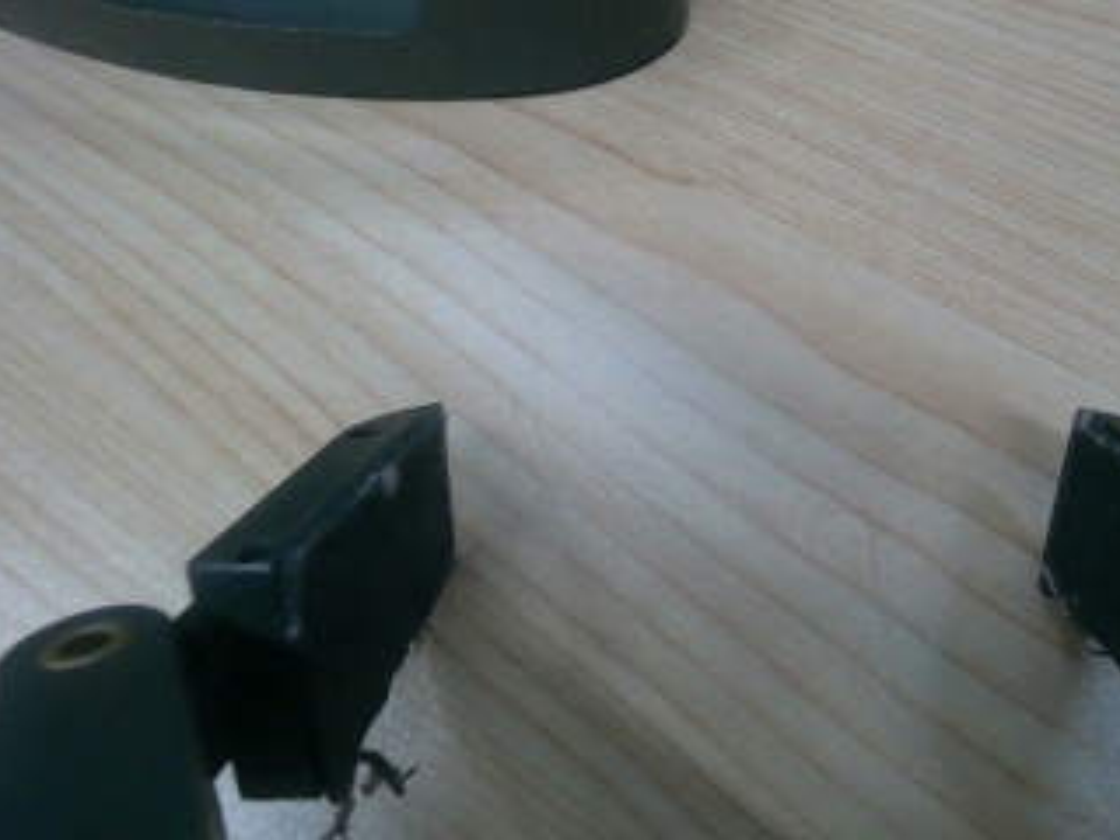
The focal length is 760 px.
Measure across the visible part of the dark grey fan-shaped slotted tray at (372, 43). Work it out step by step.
Real size: about 16.1 cm
Edges: (64, 50), (666, 50)
Size in pixels = 666 - 64 = 602 px
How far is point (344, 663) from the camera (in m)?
0.076
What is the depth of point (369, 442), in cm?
9.0
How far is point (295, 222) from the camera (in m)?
0.175
